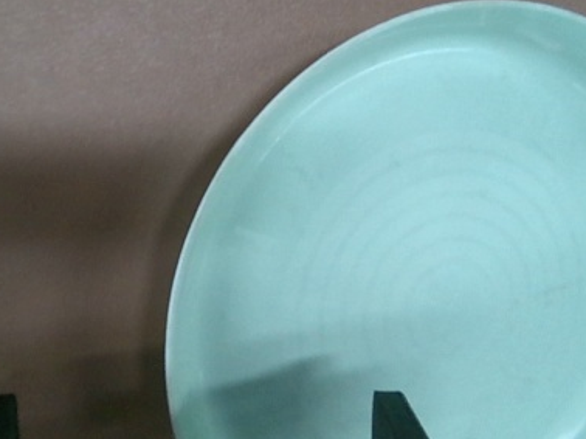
Looking from the camera, how much further away is the spot at pixel 557,289 than the spot at pixel 126,338 (inches)?
=> 1.8 inches.
what is distance between the spot at pixel 126,338 and the spot at pixel 56,377
Report lengths in inches.
=> 0.8 inches.
Identify the one closer to the camera: the spot at pixel 481,259 or the spot at pixel 216,148.
=> The spot at pixel 216,148.
